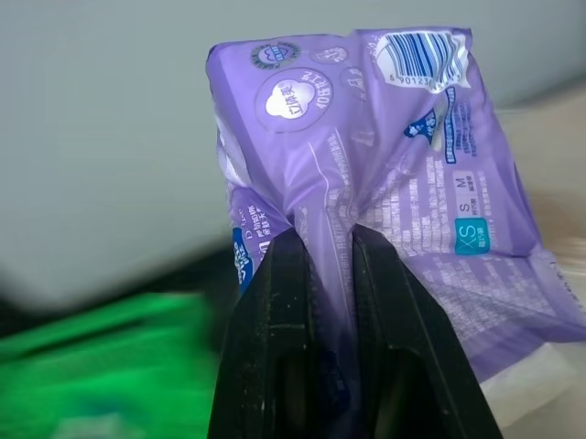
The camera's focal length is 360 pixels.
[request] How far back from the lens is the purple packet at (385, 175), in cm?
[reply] Approximately 11.3 cm
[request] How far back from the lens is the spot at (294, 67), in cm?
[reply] Approximately 10.9 cm
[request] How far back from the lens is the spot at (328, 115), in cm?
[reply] Approximately 10.2 cm
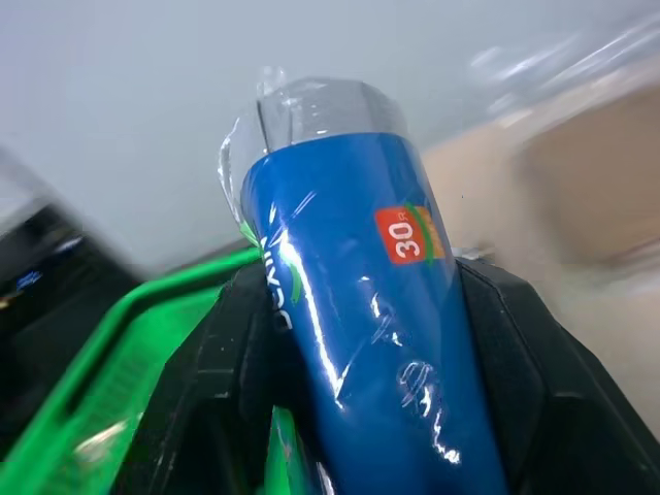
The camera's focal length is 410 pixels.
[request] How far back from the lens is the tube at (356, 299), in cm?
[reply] Approximately 7.0 cm
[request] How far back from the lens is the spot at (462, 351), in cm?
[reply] Approximately 6.9 cm
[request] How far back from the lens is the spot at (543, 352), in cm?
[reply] Approximately 6.0 cm
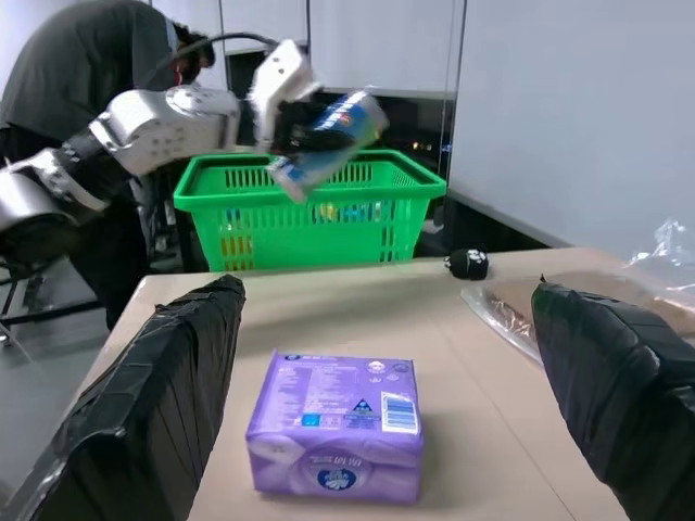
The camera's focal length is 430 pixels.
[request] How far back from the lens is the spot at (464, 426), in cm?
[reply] Approximately 35.7 cm
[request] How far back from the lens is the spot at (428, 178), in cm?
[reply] Approximately 67.7 cm
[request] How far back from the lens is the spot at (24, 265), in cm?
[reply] Approximately 34.3 cm
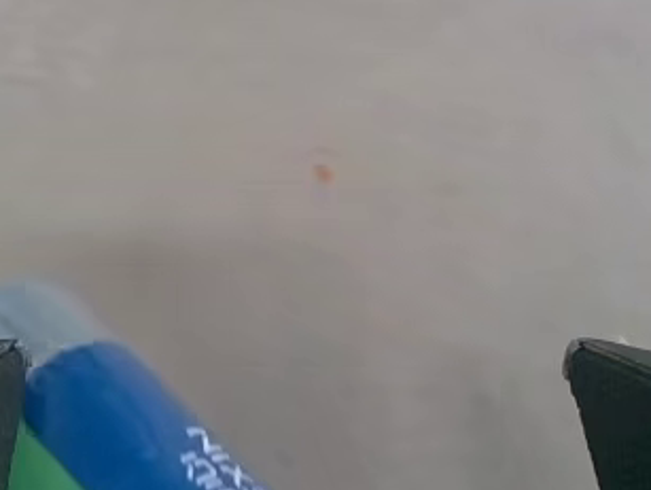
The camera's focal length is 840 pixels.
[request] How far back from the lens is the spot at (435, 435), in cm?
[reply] Approximately 11.3 cm
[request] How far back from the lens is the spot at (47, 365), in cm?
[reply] Approximately 10.2 cm
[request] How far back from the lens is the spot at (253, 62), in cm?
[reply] Approximately 14.8 cm
